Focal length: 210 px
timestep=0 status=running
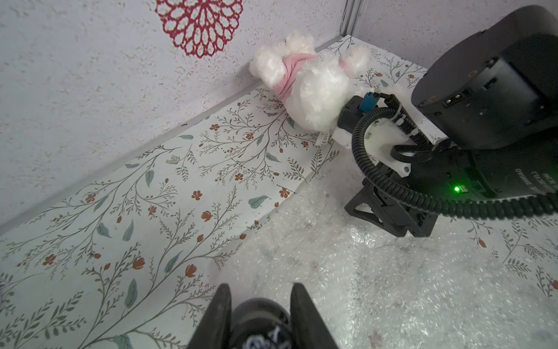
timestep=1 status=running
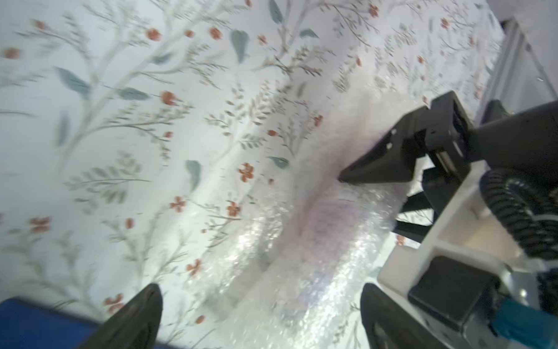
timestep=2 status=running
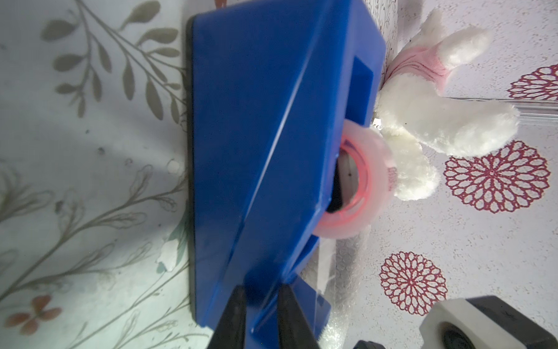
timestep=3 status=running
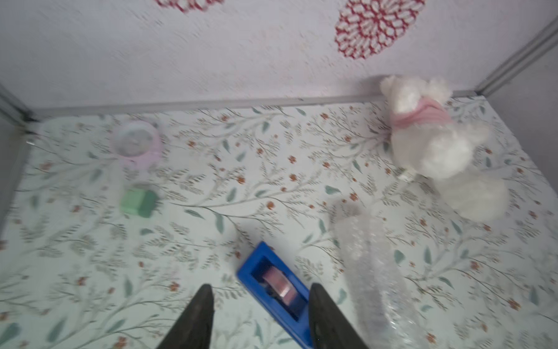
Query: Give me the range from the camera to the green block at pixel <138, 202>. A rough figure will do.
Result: 33 centimeters
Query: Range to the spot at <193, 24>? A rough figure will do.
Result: 34 centimeters
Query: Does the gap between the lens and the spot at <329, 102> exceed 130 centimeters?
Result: no
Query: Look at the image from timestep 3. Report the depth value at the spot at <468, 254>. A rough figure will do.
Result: 42 centimeters
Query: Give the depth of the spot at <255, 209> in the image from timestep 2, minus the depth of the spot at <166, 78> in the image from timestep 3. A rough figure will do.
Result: -34 centimeters
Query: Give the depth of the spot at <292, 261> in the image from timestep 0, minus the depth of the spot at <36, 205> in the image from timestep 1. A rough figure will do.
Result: 14 centimeters
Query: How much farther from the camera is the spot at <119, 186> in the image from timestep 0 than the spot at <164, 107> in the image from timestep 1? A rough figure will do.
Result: 16 centimeters
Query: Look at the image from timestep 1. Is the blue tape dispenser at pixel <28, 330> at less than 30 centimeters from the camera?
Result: yes
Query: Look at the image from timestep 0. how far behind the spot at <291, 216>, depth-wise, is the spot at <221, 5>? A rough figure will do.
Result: 5 centimeters
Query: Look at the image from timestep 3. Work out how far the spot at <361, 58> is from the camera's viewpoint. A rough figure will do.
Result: 49 centimeters
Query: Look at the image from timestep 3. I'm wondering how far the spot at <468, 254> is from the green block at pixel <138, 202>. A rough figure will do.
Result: 60 centimeters
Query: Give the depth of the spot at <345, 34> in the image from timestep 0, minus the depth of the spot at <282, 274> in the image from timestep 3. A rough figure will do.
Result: 37 centimeters
